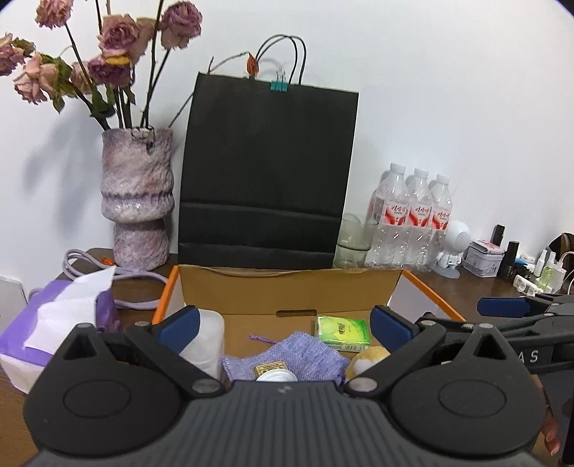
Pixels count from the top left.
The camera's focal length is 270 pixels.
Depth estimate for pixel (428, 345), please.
About 7.5 centimetres from the camera.
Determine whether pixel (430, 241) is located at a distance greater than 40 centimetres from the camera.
yes
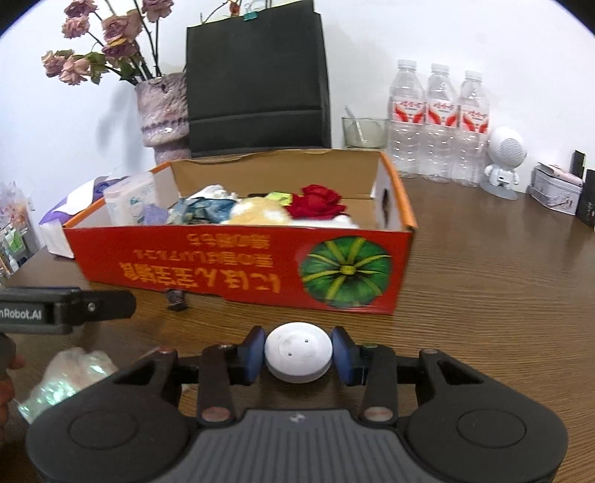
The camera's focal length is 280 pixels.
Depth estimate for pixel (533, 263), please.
About 22.9 centimetres from the camera.
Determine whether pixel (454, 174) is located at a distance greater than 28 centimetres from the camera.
yes
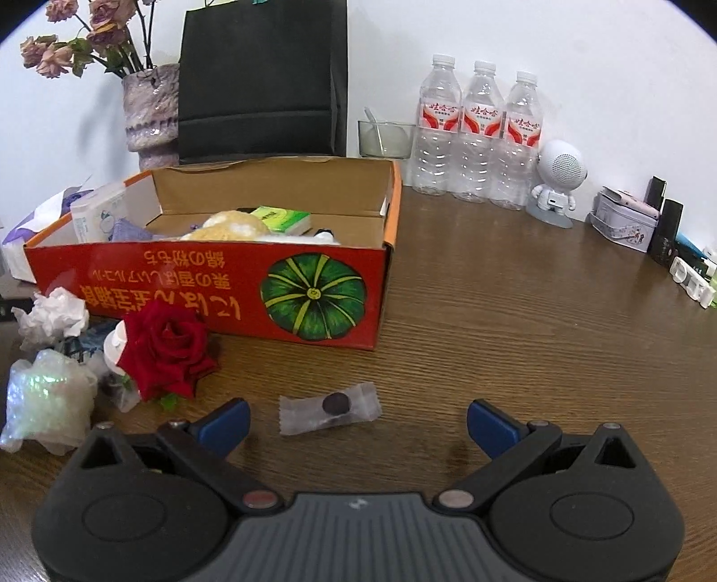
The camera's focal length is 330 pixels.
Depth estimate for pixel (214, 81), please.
About 35.3 centimetres from the camera.
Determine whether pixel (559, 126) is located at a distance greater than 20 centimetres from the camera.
yes
